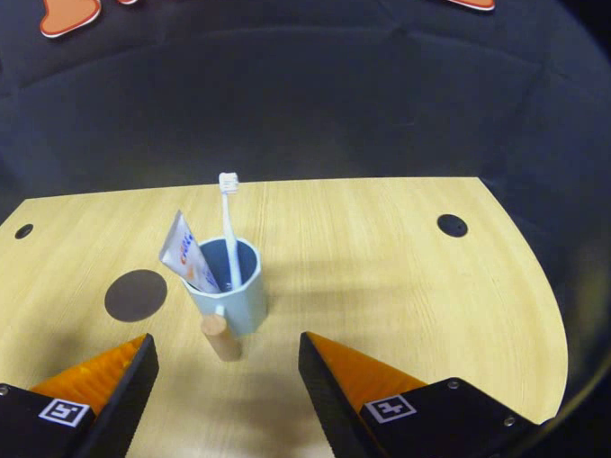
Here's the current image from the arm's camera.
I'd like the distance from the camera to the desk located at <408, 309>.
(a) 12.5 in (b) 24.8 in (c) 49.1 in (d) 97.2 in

a

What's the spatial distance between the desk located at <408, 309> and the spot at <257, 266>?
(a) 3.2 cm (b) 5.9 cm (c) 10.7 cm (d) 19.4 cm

d

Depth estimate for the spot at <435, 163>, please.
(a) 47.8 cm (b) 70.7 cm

a

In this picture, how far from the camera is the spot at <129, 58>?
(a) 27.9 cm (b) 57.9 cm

a

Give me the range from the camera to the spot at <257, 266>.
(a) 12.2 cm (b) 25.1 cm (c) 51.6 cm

b

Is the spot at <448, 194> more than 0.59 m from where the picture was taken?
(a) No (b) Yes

a

